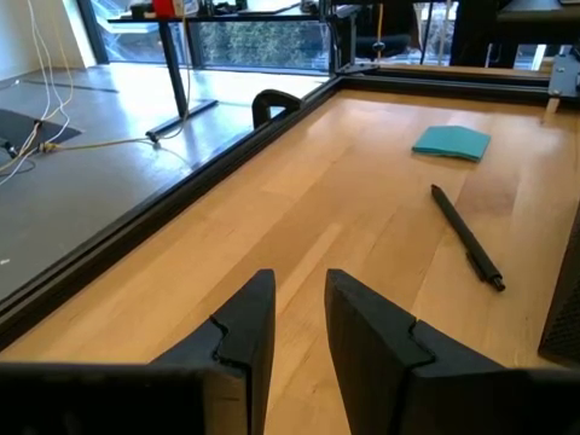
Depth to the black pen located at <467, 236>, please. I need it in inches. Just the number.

13

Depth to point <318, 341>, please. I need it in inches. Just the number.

10

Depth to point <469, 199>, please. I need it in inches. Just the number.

15

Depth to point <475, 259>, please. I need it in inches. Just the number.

12

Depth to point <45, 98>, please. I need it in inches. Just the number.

148

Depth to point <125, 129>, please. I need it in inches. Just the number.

116

